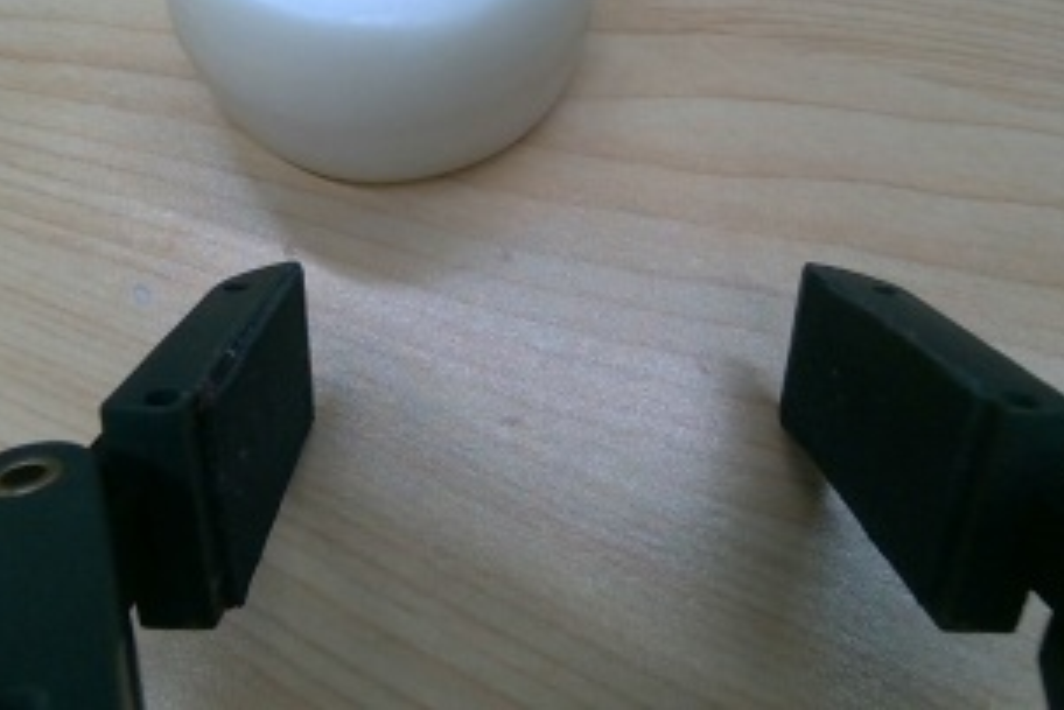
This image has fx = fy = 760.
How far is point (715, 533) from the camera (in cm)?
9.9
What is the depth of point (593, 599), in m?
0.095
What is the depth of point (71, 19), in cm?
14.3
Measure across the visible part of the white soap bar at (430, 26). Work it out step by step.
True size: about 5.9 cm
Edges: (176, 26), (586, 26)
Size in pixels = 586 - 176 = 410 px
